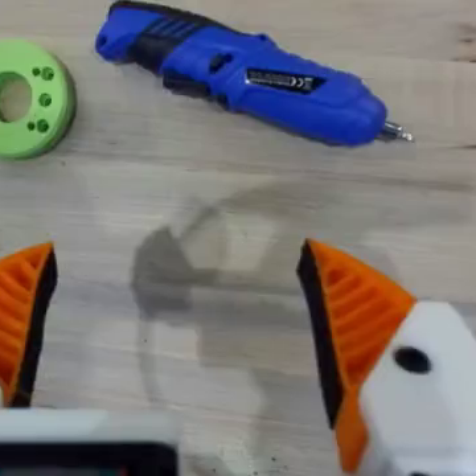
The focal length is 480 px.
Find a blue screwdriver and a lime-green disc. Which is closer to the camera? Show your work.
Blue screwdriver: at (254, 73), depth: about 31.9 cm
Lime-green disc: at (15, 98), depth: about 37.7 cm
Compare the depths: 31.9 < 37.7
Answer: blue screwdriver
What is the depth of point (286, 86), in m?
0.315
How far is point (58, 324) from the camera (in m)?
0.381
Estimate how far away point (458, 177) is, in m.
0.343
